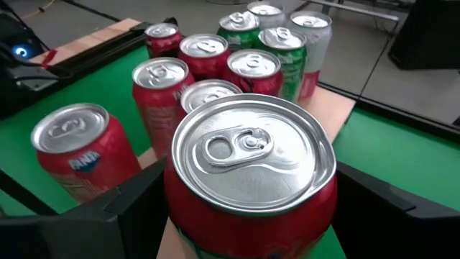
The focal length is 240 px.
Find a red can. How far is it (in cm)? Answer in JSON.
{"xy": [205, 52], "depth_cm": 25.7}
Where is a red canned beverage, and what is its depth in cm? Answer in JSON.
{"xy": [253, 70], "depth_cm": 23.5}
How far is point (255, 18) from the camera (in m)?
0.31
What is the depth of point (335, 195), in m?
0.08
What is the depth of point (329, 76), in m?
2.02
